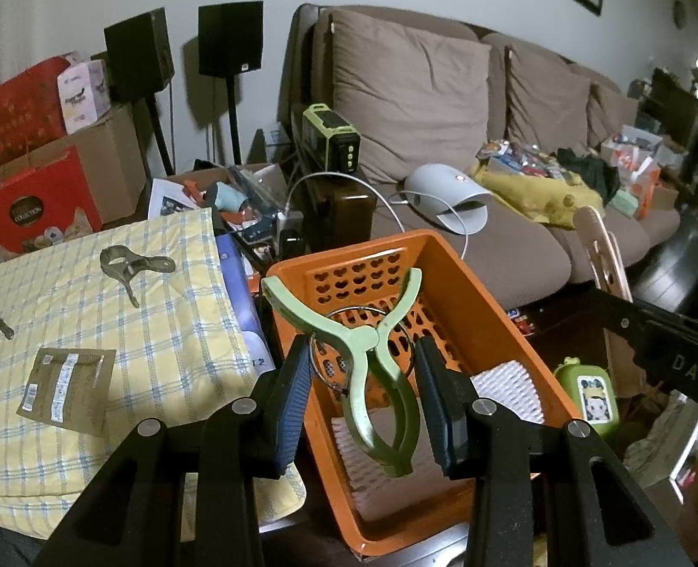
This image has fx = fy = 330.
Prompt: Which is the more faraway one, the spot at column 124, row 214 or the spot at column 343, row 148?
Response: the spot at column 124, row 214

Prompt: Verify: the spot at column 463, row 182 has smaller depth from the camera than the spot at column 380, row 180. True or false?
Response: true

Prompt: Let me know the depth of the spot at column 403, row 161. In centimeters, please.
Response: 80.2 cm

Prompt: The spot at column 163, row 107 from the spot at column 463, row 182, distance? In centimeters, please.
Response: 96.1 cm

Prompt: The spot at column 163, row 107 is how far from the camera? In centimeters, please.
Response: 83.5 cm

